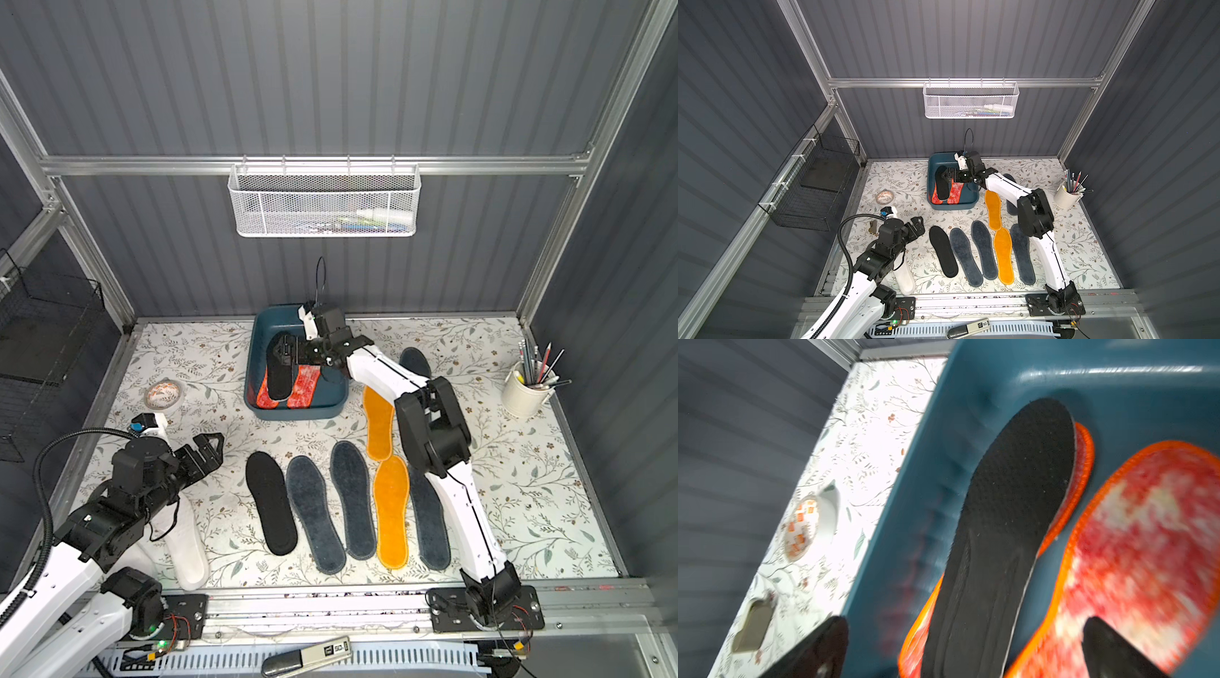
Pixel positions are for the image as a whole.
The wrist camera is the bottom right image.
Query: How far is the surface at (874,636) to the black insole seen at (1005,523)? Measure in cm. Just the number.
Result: 13.5
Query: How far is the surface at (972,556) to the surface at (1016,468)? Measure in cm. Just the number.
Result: 7.2
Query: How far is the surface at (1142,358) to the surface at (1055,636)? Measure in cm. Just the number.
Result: 18.1
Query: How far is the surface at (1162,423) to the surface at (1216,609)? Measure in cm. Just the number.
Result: 10.4
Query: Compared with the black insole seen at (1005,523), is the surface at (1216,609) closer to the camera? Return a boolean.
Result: true
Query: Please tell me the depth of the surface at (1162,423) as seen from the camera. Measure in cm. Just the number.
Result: 14.6
